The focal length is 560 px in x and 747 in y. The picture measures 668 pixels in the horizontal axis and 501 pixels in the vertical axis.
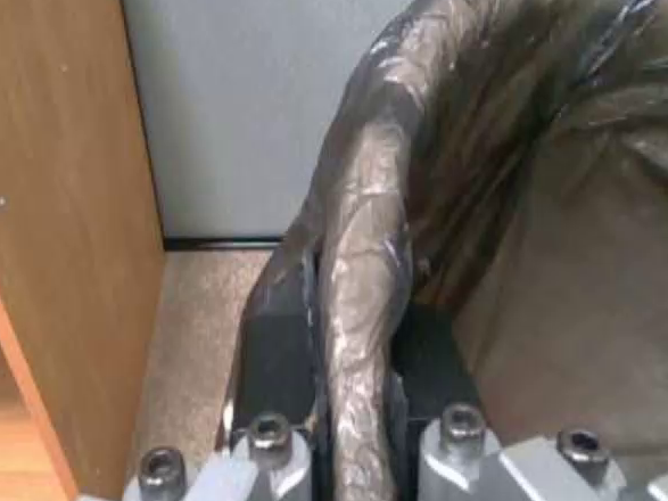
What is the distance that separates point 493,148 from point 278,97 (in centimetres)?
43.4

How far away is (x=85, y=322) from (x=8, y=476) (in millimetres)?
121

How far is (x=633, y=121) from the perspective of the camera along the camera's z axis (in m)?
0.188

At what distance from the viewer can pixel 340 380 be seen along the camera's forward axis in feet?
0.354

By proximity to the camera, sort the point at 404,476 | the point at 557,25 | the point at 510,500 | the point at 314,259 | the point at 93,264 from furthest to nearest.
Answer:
1. the point at 93,264
2. the point at 557,25
3. the point at 314,259
4. the point at 404,476
5. the point at 510,500

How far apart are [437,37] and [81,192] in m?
0.320

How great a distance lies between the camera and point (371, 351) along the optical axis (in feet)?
0.360

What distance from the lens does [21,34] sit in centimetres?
30.7

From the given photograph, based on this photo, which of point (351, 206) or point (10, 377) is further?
point (10, 377)

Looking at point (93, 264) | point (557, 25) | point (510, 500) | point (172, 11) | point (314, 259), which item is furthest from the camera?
point (172, 11)

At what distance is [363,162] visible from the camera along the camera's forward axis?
0.125 metres

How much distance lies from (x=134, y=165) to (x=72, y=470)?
0.751ft

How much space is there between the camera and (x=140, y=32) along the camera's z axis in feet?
1.730

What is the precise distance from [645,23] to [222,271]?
1.651 ft

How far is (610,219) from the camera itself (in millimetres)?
202

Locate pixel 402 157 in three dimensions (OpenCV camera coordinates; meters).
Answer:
(0.015, -0.015, 0.127)

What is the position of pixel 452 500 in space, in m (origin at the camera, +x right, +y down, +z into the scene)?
(0.020, 0.033, 0.097)

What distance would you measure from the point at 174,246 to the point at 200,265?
4.2 cm

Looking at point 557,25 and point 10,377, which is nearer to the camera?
point 557,25

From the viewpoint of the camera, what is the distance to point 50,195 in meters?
0.337

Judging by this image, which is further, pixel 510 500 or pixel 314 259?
pixel 314 259

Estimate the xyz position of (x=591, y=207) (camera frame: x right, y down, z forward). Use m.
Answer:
(0.089, -0.011, 0.201)

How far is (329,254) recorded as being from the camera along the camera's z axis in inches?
4.70
